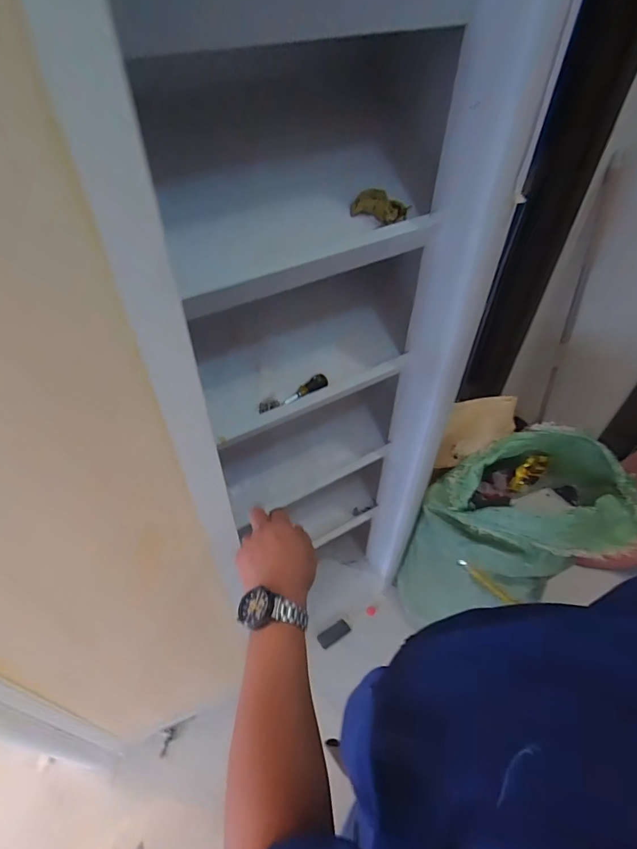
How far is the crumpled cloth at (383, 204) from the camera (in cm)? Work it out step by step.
Edges: (354, 199), (406, 216)
True size ≈ 8.6 cm
Size in the image = sqrt((406 - 354)^2 + (216 - 199)^2) = 55 px
Focal length ≈ 410 px
Distance from the camera = focal length * true size / size in the image = 410 * 8.6 / 55 = 64.1 cm
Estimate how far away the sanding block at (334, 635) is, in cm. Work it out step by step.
Edges: (319, 644), (348, 623)
True size ≈ 12.1 cm
Size in the image = sqrt((348 - 319)^2 + (644 - 623)^2) = 36 px
Distance from the camera = focal length * true size / size in the image = 410 * 12.1 / 36 = 137.8 cm
